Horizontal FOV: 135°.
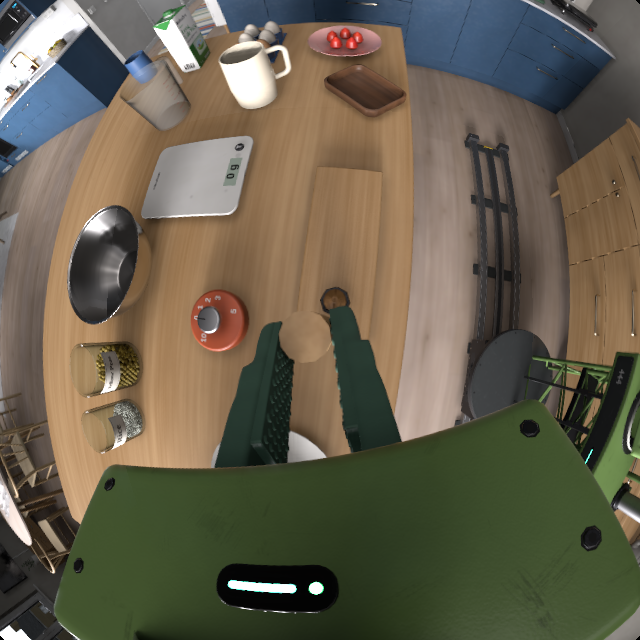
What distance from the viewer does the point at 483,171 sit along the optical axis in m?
1.254

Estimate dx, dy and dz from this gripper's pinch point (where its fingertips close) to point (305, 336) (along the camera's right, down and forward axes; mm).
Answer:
(-1, 7, -34)

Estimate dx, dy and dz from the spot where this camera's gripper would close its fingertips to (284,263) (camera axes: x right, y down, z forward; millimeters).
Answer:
(-51, -88, 269)

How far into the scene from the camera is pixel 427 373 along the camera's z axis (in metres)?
1.258

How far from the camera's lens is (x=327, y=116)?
418mm

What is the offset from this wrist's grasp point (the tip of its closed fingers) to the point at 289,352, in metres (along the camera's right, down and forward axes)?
(-0.008, 0.014, -0.034)

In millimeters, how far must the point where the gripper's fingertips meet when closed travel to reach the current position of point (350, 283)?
252

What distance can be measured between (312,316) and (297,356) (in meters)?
0.018

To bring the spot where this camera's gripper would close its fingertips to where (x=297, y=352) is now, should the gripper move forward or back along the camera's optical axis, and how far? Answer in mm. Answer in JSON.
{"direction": "back", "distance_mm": 34}

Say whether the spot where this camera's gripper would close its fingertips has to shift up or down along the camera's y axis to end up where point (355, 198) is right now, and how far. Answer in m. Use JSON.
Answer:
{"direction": "up", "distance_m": 0.189}

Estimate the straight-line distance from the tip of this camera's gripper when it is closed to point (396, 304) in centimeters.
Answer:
28.1

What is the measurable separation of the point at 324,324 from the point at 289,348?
0.058ft

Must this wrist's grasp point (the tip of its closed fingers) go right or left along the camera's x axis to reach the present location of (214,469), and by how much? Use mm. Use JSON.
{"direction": "left", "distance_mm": 17}

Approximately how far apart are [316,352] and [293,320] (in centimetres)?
1.6

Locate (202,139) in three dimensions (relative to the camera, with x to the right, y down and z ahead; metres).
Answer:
(-0.244, -0.375, 0.439)

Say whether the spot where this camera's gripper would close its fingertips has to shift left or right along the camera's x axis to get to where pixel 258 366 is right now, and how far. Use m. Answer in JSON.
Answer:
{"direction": "left", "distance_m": 0.018}

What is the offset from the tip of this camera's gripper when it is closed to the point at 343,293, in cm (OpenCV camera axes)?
(3.7, -3.6, 22.0)

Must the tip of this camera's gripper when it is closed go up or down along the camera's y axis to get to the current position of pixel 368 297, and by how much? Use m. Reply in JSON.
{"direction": "up", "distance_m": 0.032}

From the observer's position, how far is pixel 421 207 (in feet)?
4.210

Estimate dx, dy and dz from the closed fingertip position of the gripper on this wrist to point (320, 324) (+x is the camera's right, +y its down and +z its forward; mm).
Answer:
(5, 2, -35)
